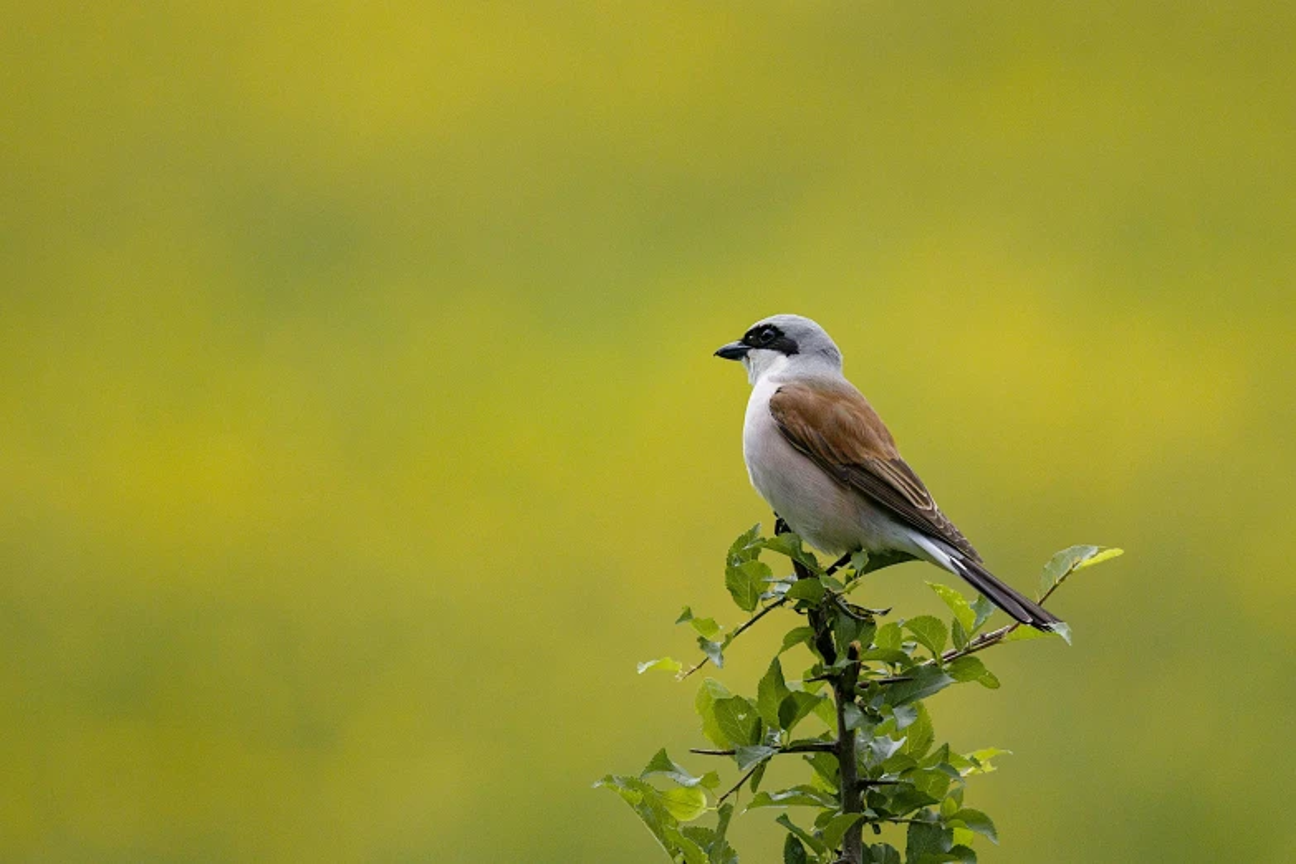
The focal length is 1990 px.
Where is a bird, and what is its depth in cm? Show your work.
Position in the image: (844, 464)
Opposite edges: (732, 345), (1040, 629)
Apparent span = √((1040 - 732)² + (629 - 345)²) = 419 px
True span ≈ 18.8 cm
Distance from the camera = focal length × true span / apparent span = 1990 × 18.8 / 419 = 89.3 cm
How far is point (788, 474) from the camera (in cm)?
89.2
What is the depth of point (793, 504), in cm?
88.9
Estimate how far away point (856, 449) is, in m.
0.888
